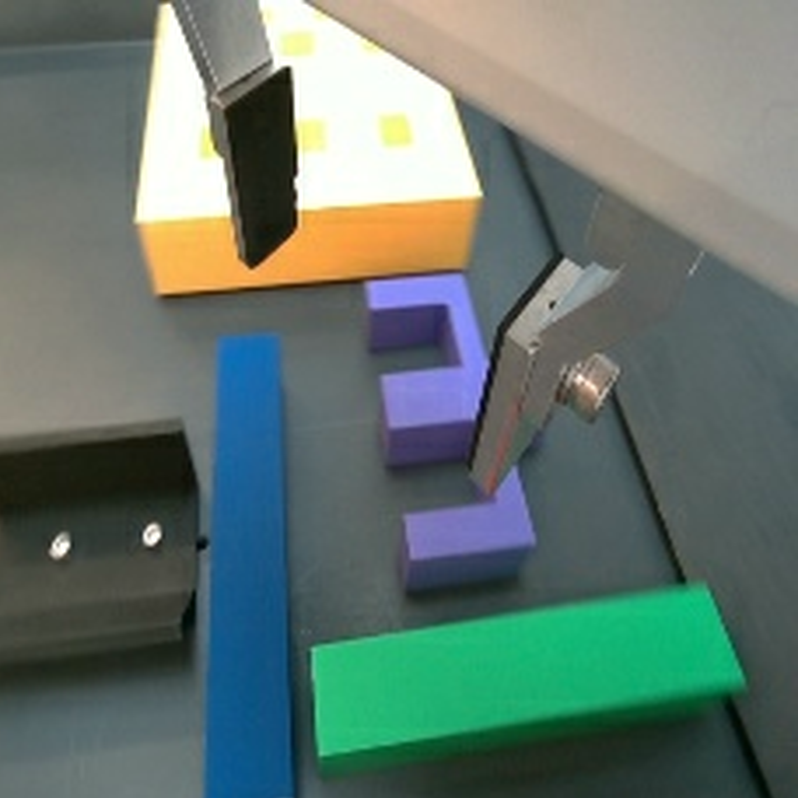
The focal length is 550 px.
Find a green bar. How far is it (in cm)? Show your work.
Pixel: (582, 666)
Endpoints: (315, 712), (725, 640)
Size in the image = sqrt((725 - 315)**2 + (712 - 640)**2) = 416 px
Real size ~ 19.7 cm
Depth = focal length * real size / size in the image = 550 * 19.7 / 416 = 26.0 cm
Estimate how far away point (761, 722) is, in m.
0.265
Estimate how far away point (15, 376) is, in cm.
36.4
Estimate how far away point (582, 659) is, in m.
0.254
